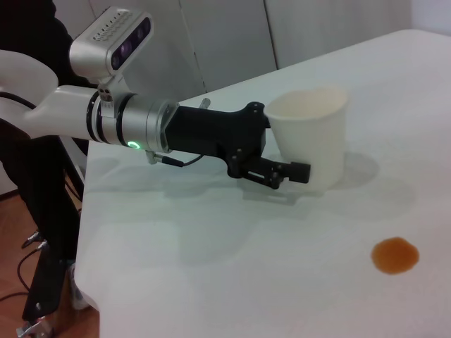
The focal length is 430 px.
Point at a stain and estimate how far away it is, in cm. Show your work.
Pixel: (394, 255)
Opposite edges: (373, 262), (416, 249)
Apparent size = √((416 - 373)² + (262 - 249)²) = 45 px
Real size ≈ 3.3 cm
Distance = focal length × real size / apparent size = 430 × 3.3 / 45 = 31.5 cm
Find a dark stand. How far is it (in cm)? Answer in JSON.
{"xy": [42, 282], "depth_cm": 146.3}
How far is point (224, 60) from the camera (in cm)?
204.5
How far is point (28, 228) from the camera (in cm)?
195.8
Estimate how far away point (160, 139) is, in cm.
39.0
